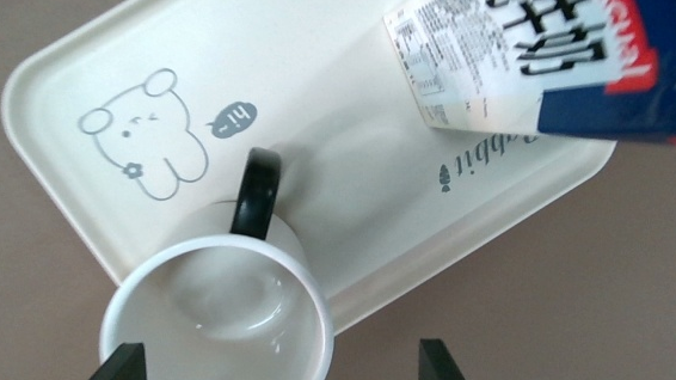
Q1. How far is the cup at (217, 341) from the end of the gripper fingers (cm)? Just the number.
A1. 11.6

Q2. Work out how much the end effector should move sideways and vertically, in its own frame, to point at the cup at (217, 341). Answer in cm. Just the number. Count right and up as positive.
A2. (-4.5, -4.2)

